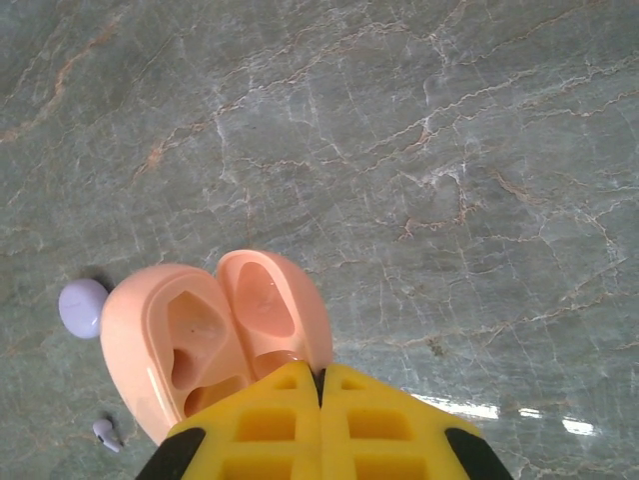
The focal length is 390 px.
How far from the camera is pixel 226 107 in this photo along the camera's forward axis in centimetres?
26.0

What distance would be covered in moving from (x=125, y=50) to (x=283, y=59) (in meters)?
0.132

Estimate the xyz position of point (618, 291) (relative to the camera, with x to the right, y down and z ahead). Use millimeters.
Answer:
(147, 27, 192)

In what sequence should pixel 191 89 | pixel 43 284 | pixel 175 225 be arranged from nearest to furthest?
pixel 191 89, pixel 175 225, pixel 43 284

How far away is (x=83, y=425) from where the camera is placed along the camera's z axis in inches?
14.17

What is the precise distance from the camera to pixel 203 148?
27.1 cm

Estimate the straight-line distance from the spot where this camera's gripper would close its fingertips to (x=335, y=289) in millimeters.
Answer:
155

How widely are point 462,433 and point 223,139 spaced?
0.243 metres

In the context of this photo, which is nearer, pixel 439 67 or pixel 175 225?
pixel 439 67

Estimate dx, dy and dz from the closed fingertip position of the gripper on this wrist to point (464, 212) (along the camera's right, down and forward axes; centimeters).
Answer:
(7.7, -4.8, 12.1)

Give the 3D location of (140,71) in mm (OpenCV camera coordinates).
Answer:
(-134, -121, 283)

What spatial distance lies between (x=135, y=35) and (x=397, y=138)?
0.684 ft

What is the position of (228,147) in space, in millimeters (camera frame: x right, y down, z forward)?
(-65, -60, 264)

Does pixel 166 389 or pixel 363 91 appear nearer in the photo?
pixel 166 389

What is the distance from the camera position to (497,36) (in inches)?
7.77

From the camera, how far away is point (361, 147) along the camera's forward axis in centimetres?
23.1

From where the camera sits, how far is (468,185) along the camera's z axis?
0.694 feet

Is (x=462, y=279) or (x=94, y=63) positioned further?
(x=94, y=63)

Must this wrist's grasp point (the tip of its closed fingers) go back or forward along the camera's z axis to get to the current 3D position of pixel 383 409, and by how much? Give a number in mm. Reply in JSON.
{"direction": "back", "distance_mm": 24}

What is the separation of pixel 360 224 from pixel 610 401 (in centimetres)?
16.0

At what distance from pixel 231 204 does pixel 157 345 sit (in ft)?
0.658

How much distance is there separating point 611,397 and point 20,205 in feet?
1.524

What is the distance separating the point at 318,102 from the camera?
23.7 centimetres

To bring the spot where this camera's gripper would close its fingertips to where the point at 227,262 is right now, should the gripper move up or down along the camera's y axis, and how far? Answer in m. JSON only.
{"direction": "up", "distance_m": 0.029}

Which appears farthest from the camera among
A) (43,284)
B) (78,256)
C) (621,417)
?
(43,284)

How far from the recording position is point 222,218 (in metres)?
0.273

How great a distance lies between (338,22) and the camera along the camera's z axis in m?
0.226
